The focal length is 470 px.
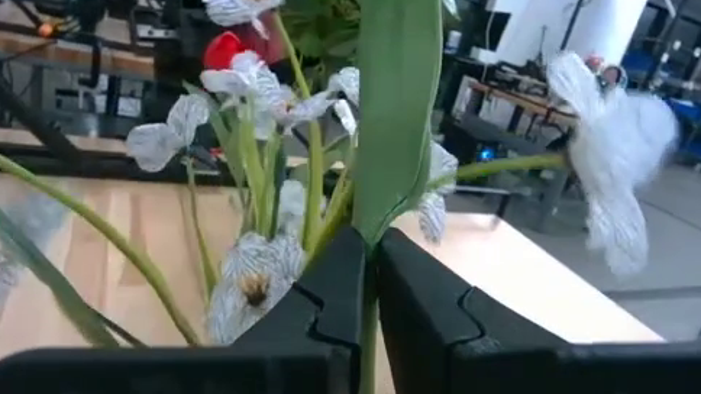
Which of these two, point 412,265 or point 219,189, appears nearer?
point 412,265

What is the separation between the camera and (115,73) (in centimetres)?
153.3

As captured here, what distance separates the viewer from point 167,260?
581 mm

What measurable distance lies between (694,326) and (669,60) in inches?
132.47

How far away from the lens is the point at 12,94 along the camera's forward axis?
2.059 feet

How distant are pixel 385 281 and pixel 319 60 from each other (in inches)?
16.49

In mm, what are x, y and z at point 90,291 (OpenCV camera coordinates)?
(-275, 100, 492)

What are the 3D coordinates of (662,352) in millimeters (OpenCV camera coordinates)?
(24, 12, 37)

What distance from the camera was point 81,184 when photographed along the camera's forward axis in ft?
2.26

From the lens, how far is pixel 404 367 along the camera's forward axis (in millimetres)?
83

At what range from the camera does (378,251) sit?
97 millimetres

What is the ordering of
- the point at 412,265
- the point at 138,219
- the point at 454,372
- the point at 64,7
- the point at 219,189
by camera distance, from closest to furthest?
the point at 454,372 → the point at 412,265 → the point at 138,219 → the point at 219,189 → the point at 64,7

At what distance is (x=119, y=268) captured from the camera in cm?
53.9

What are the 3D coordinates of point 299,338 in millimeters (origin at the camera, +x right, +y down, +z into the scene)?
(-7, 18, 61)

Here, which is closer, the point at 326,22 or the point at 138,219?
the point at 326,22

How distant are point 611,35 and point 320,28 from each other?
498.5 cm

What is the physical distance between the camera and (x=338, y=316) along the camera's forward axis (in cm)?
6.6

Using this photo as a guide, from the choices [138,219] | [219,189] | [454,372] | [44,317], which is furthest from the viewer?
[219,189]

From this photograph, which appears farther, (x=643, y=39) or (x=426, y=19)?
(x=643, y=39)

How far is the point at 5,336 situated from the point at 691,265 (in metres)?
3.98

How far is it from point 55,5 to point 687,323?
10.747 ft

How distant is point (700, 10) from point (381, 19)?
5965mm

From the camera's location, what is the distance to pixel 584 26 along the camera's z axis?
4.54m
